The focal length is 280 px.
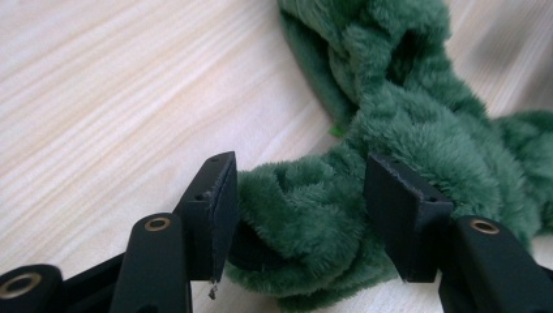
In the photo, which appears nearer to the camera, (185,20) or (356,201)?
(356,201)

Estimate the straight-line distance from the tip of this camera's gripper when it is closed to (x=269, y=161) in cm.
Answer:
3.6

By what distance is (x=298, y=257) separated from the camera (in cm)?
10.2

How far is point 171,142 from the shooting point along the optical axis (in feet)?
0.488

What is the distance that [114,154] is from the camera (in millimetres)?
145

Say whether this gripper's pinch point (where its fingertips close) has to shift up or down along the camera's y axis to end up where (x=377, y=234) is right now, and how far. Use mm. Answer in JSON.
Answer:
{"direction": "down", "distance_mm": 18}

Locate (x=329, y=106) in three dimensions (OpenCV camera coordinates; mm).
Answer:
(29, -28, 158)

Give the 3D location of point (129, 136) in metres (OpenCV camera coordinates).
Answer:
(-0.078, -0.011, 0.149)

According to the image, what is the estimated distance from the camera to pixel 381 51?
0.113m

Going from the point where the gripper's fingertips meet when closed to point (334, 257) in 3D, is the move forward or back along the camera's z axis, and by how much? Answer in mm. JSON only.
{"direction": "back", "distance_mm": 25}

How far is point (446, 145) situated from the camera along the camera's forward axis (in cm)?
9.2

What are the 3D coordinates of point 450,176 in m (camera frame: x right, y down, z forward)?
(0.055, 0.006, 0.089)

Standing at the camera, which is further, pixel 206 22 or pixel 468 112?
pixel 206 22

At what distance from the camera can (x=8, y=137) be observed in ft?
0.480

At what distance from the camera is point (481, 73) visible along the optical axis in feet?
0.580

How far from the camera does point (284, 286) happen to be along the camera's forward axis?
9.7 cm

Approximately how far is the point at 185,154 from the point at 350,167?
0.277ft

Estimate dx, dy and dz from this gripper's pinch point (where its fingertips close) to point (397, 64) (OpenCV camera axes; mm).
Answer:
(44, -48, 11)

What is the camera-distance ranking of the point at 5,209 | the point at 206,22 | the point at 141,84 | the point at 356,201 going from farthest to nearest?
the point at 206,22
the point at 141,84
the point at 5,209
the point at 356,201

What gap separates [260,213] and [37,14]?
205 millimetres

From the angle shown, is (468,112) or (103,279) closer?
(103,279)

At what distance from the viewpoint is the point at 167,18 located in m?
0.185

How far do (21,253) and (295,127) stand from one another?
0.140 metres

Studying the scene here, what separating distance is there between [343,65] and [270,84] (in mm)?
46

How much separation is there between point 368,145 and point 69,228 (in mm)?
136

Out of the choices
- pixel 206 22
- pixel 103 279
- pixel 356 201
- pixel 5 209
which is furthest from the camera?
pixel 206 22

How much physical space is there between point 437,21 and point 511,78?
0.108 meters
